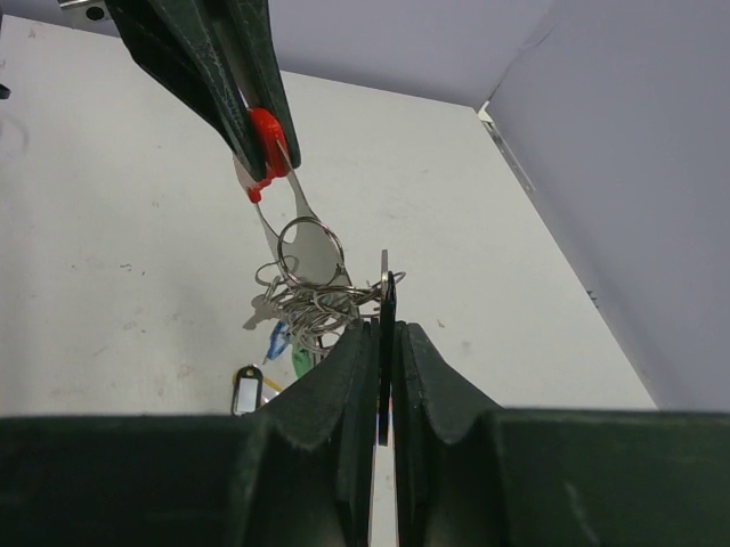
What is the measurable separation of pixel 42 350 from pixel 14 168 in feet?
0.640

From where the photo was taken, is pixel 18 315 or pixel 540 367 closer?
pixel 18 315

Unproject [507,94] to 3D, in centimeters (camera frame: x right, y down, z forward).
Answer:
(26.3, -33.2, 89.7)

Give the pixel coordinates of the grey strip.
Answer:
(316, 253)

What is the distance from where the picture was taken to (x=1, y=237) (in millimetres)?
423

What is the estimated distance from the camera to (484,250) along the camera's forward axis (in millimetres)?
671

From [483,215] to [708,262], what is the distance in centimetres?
29.7

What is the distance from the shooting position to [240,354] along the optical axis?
44.0 centimetres

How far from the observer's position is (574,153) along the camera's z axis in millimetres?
771

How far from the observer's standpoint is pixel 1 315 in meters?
0.385

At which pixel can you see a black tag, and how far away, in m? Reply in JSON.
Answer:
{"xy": [246, 391], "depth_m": 0.417}

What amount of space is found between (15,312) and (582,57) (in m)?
0.793

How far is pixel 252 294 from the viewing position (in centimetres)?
48.3

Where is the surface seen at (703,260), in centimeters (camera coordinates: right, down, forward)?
(43.0, -1.7, 60.0)

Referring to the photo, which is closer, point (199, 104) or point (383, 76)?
point (199, 104)

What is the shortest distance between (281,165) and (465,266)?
1.616 ft

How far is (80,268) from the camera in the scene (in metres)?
0.432

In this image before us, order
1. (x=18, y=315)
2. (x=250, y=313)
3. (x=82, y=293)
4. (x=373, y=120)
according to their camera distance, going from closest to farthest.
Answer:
(x=18, y=315), (x=82, y=293), (x=250, y=313), (x=373, y=120)

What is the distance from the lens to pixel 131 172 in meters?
0.517
